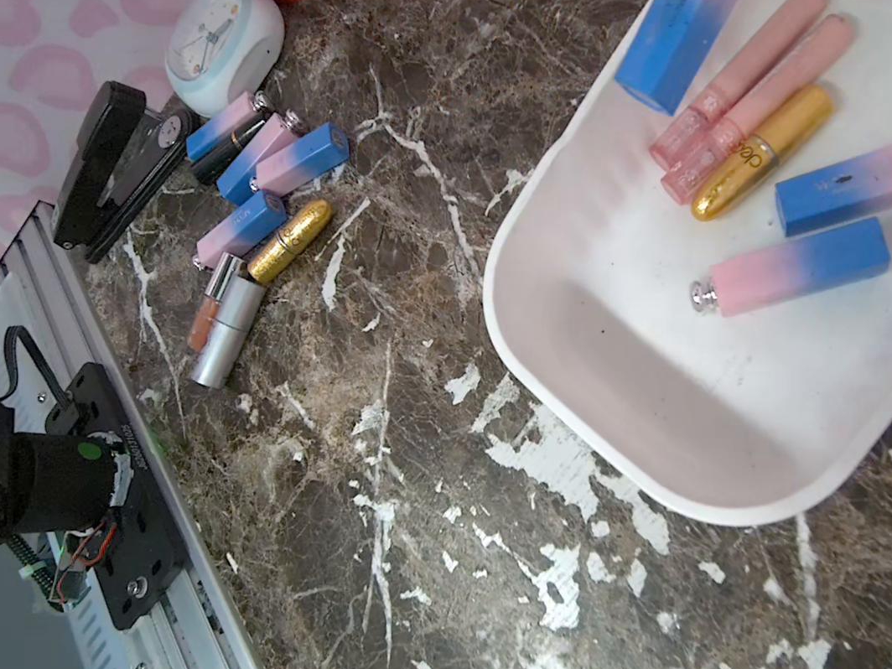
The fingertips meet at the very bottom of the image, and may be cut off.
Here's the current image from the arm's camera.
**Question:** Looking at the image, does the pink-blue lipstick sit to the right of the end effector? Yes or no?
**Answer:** yes

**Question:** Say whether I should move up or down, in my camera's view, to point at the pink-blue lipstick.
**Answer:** up

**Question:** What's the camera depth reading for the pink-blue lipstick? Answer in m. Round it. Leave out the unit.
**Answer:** 0.21

